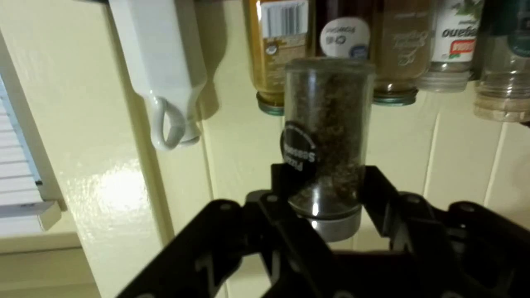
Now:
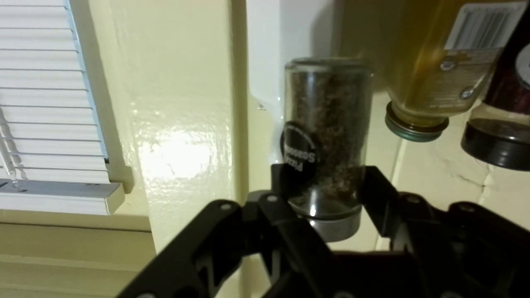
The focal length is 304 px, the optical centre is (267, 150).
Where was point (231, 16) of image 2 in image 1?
[111, 30]
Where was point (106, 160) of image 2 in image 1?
[38, 181]
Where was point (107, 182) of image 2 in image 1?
[39, 201]
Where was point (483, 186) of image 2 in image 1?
hidden
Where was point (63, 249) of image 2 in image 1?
[2, 276]
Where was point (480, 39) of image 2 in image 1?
[286, 28]
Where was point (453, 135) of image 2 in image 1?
hidden
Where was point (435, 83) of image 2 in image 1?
[268, 64]
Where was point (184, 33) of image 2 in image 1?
[74, 47]
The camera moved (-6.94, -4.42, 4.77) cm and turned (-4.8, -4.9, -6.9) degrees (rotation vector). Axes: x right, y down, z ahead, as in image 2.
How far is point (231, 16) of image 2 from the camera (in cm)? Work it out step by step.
In image 1: (111, 30)
Lens distortion: small
Corrected for the turn = (111, 30) rotated by (4.8, 4.9, 6.9) degrees = (154, -12)
Disparity in x = 154 - 231 = -77 px
Pixels from centre = 154 - 267 = -113 px
Depth = (focal length * move right - pixels from centre * move ahead) / disparity = (304 * (-6.94) - (-113) * 4.77) / (-77) = (-2109.76 - (-539.01)) / (-77) = -1570.75 / (-77) = 20.4 cm
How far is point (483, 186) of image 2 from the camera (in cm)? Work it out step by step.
In image 1: hidden, so can't triangulate
Depth by eye: about 28.0 cm
